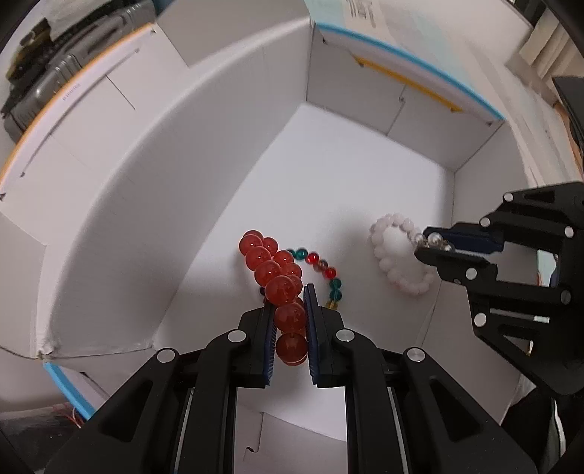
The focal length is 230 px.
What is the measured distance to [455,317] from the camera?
14.6 cm

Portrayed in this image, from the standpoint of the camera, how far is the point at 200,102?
0.109 meters

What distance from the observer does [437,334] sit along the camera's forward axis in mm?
158

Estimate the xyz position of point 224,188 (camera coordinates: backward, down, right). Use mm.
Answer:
(-187, -41, -57)

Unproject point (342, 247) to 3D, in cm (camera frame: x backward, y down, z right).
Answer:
(-19.8, 0.9, 4.4)

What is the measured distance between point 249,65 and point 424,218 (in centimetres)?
21.6

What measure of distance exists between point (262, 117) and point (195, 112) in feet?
0.290

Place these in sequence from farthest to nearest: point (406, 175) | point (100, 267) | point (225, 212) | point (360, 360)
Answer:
point (406, 175) > point (225, 212) > point (100, 267) > point (360, 360)

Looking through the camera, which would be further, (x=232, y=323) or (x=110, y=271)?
(x=232, y=323)

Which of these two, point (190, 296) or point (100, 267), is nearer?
point (100, 267)

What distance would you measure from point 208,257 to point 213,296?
0.110 ft

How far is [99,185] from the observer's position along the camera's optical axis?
76mm

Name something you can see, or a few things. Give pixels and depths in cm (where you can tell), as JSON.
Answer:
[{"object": "red bracelet", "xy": [279, 277]}, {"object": "box", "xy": [142, 188], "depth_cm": 10.0}]

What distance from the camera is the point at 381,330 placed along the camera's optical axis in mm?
175

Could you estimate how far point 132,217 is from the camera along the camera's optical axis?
3.98 inches

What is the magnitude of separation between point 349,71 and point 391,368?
25.8cm

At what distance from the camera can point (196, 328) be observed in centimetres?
16.8

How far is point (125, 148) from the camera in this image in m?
0.083
